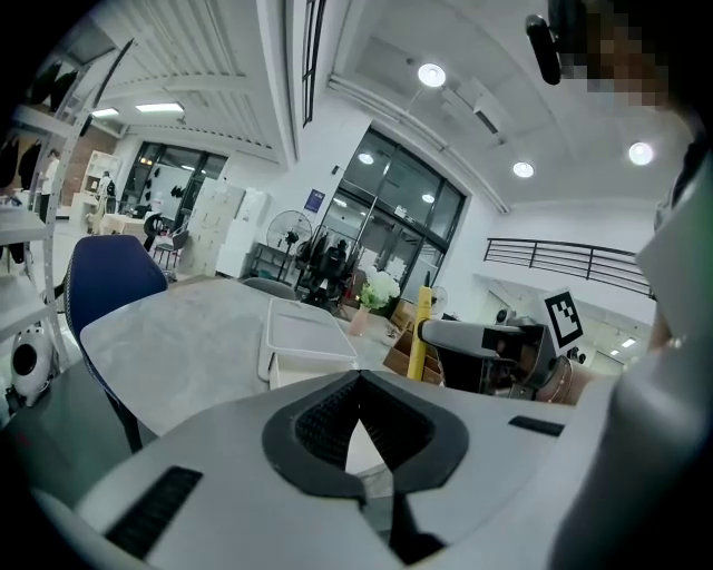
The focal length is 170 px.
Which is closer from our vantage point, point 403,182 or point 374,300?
point 374,300

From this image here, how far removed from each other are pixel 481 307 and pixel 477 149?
191.32 inches

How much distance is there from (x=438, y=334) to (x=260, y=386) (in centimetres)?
32.3

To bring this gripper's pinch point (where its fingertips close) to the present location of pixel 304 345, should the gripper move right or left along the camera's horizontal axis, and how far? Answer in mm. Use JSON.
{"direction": "left", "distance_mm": 111}

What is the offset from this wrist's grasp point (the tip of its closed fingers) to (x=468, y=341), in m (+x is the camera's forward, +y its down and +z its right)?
(0.028, 0.000, 0.100)

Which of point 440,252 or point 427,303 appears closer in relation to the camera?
point 427,303

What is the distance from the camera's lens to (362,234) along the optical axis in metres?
3.921

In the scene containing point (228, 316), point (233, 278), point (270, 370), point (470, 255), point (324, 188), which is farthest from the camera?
point (470, 255)

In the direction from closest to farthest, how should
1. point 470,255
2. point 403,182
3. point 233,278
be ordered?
point 233,278 → point 403,182 → point 470,255

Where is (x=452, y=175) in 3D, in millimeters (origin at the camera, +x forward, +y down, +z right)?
(3824, -3106, 2743)

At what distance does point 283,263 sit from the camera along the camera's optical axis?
2588 millimetres

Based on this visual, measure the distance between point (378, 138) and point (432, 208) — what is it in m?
2.422

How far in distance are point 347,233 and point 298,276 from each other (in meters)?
1.496

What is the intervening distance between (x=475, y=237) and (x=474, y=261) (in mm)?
724

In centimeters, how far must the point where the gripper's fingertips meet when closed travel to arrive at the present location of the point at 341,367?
28.6

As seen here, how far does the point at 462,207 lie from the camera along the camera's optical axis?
442.4 cm

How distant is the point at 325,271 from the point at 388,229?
7.373 ft

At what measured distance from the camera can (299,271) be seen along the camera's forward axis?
3494 millimetres

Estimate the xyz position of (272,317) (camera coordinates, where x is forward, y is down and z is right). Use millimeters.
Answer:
(380, 78, -200)

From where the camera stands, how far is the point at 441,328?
15.5 centimetres

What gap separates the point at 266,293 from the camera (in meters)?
0.726

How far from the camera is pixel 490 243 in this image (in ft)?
14.908

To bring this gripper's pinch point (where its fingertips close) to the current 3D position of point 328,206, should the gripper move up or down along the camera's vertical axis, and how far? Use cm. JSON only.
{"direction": "up", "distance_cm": 174.3}

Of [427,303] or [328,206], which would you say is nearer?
[427,303]

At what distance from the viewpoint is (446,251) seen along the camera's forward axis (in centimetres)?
457.4

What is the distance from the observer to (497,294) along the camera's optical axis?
190.10 inches

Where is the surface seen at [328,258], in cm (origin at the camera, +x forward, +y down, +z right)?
(261.4, -42.5, -42.8)
